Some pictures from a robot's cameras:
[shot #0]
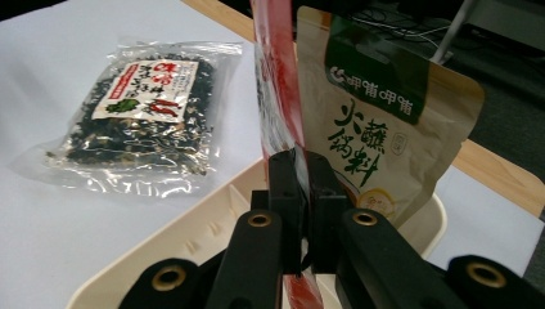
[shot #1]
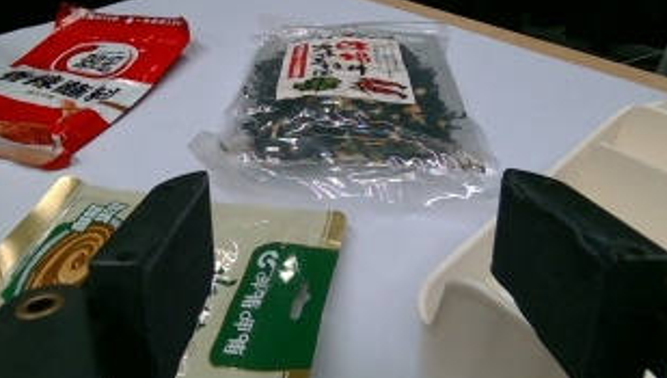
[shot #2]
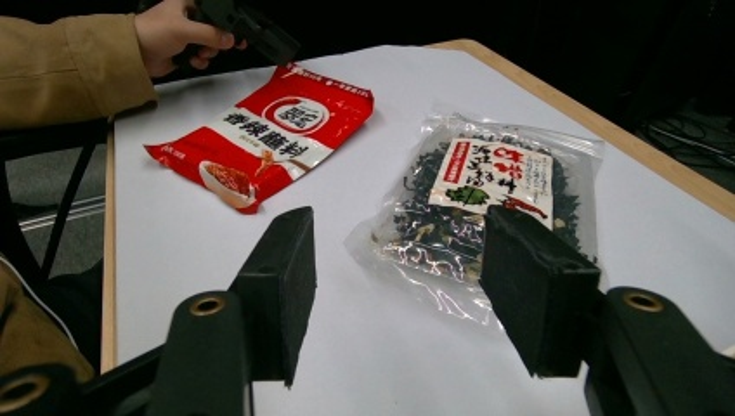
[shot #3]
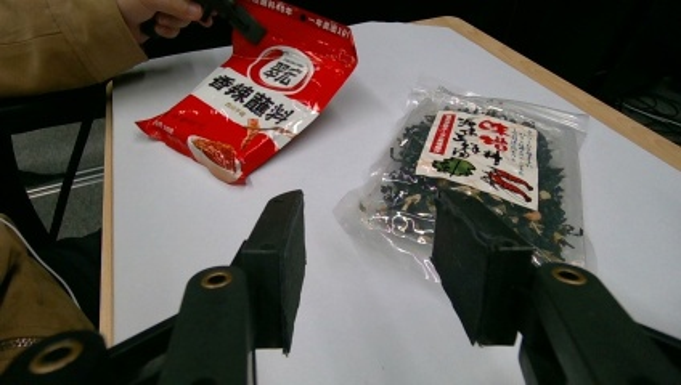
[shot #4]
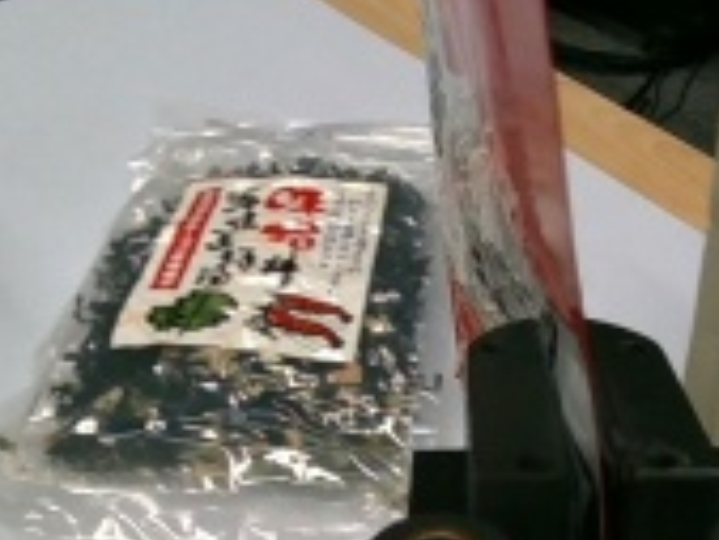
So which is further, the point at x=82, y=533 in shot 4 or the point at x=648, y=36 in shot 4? Looks like the point at x=648, y=36 in shot 4.
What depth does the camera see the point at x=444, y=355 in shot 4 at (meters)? Depth: 0.383 metres.
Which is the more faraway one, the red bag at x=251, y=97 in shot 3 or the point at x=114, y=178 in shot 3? That's the red bag at x=251, y=97 in shot 3.
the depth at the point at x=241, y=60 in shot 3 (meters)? Estimated at 0.408 metres.
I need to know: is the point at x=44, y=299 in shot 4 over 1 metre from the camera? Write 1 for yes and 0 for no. 0
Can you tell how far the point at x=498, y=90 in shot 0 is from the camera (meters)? Roughly 1.418 metres.
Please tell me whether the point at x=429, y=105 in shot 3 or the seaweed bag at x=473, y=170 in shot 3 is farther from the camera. The point at x=429, y=105 in shot 3 is further away.
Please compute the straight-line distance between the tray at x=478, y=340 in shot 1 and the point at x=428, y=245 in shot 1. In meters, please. About 0.125 metres apart.
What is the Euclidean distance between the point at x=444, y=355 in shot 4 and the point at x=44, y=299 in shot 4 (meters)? It comes to 0.197 metres.
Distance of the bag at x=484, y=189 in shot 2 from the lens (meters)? Its depth is about 0.323 metres.
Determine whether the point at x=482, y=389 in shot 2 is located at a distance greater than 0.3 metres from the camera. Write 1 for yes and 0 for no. 0
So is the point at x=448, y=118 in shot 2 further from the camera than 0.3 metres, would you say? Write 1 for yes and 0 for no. 1
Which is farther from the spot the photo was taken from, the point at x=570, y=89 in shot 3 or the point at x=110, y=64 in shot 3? The point at x=570, y=89 in shot 3, I'd say.
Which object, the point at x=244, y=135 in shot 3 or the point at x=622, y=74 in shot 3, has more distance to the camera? The point at x=622, y=74 in shot 3 sits farther back.
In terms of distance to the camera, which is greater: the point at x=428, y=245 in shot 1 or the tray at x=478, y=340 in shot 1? I'd go with the point at x=428, y=245 in shot 1.
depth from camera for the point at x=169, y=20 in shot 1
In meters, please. Looks like 0.454 metres.
